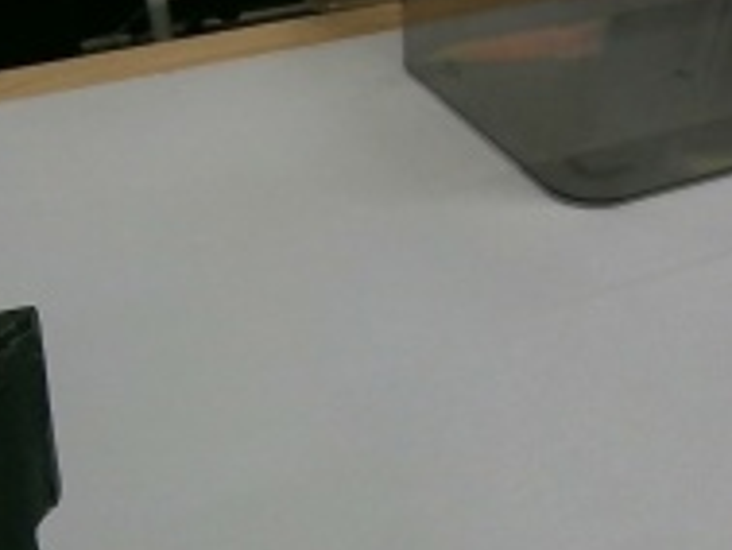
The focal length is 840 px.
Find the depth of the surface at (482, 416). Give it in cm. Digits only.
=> 23
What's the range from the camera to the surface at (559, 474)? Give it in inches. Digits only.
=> 8
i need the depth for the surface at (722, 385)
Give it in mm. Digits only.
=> 232
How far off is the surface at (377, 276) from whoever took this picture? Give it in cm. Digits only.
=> 28
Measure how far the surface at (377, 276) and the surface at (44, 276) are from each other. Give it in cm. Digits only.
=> 11
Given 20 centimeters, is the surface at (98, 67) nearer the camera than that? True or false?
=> false
